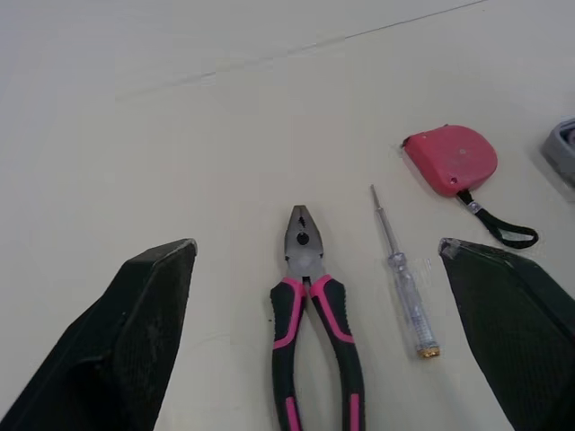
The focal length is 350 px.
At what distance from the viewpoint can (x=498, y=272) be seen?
0.075 meters

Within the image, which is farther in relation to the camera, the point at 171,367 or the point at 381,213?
the point at 381,213

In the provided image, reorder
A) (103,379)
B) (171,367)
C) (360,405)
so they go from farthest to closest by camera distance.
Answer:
(360,405)
(171,367)
(103,379)

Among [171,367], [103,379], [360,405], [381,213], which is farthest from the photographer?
[381,213]

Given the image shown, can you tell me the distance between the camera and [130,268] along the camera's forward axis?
0.237 feet

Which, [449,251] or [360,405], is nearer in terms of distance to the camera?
[449,251]

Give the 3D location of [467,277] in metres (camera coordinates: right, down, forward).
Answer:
(0.044, 0.015, 0.088)

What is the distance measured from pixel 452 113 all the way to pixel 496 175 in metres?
0.072

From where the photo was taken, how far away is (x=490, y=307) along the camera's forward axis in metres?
0.078

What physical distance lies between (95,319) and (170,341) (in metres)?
0.022

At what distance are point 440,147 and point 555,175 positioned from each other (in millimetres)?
101

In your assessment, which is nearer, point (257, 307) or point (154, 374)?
point (154, 374)

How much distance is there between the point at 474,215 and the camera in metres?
0.257

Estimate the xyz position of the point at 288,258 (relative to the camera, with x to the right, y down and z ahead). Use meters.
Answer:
(-0.001, 0.026, 0.224)

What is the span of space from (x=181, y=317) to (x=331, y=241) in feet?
0.553

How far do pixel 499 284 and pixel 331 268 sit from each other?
0.165 m

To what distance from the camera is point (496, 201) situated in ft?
0.869

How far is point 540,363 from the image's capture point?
0.064 metres

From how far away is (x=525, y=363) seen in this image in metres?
0.067

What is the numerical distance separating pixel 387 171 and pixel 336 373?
15.7 centimetres

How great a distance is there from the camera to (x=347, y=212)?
260 mm

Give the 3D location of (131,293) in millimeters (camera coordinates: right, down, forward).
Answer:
(-30, 14, 66)

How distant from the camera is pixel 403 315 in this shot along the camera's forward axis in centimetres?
22.0
